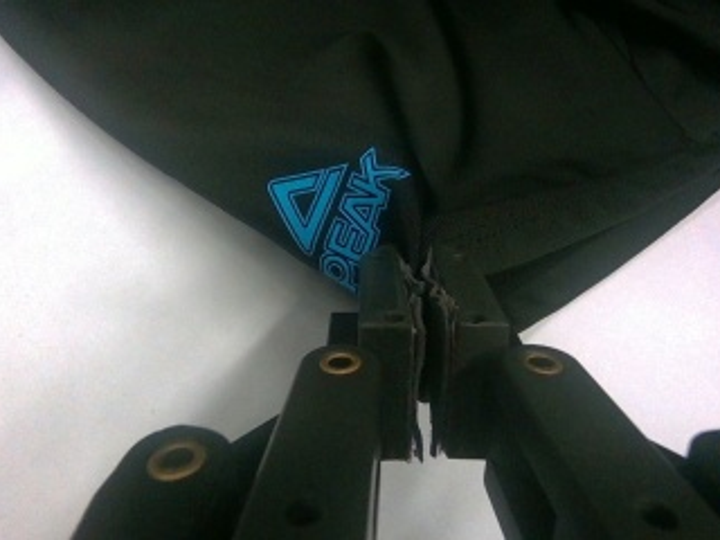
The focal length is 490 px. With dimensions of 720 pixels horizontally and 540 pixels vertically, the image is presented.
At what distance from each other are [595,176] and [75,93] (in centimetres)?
17.8

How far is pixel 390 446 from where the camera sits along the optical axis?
3.13 inches

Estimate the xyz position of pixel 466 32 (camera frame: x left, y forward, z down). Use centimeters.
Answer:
(-4.2, 18.9, -9.2)

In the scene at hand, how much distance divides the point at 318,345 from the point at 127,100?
0.331ft

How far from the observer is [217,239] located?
149mm

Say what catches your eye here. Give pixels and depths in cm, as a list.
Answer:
- blue logo [340, 212]: 12.3 cm

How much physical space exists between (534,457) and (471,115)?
137 millimetres

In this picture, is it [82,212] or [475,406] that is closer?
[475,406]

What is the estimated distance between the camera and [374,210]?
124 mm

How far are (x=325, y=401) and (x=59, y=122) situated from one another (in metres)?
0.150

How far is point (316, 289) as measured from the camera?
146mm

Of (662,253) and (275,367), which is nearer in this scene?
(275,367)

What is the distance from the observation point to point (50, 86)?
0.166 meters

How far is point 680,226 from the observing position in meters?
0.167

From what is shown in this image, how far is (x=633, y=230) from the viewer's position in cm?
16.2

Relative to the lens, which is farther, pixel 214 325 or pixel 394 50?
pixel 394 50

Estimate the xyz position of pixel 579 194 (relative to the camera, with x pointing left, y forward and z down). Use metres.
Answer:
(-0.074, 0.162, -0.025)

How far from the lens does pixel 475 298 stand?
8.5cm
